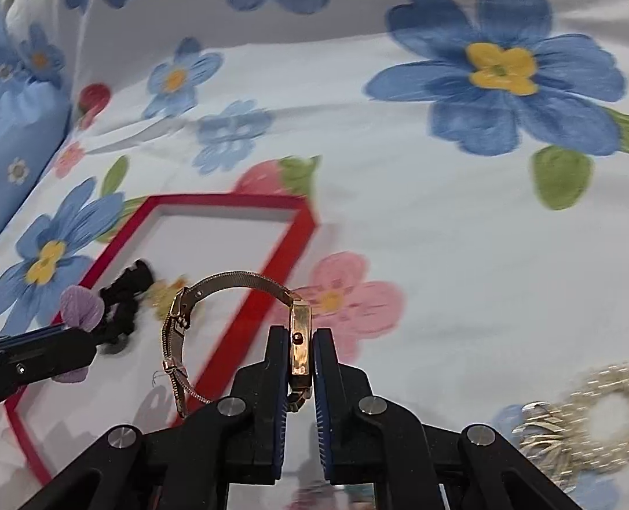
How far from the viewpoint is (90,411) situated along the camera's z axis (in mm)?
225

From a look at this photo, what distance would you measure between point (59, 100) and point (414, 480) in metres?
0.809

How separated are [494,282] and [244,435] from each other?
6.77 inches

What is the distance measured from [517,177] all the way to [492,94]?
115mm

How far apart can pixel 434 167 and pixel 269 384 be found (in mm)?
221

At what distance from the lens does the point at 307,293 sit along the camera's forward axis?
0.777 ft

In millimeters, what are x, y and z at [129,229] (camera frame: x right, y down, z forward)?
(-198, -27, 347)

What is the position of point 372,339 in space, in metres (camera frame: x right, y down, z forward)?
(0.034, 0.048, 0.200)

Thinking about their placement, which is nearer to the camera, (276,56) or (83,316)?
(83,316)

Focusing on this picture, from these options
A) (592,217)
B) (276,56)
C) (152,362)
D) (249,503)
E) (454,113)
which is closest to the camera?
(249,503)

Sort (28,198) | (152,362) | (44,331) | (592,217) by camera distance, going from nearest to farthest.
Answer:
(44,331) → (592,217) → (152,362) → (28,198)

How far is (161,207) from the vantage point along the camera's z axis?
367 millimetres

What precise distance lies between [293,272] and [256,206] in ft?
0.249

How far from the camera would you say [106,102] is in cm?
52.4

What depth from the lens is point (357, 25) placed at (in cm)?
35.2

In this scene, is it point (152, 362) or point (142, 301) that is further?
point (142, 301)

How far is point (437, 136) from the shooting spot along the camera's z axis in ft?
0.901

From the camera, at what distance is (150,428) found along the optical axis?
0.202m

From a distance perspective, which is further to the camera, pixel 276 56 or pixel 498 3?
pixel 276 56

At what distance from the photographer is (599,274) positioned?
0.168 metres

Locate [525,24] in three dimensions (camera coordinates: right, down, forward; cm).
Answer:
(24.0, -25.3, 28.3)

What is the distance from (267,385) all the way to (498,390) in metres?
0.131

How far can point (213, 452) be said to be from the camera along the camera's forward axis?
0.065 m
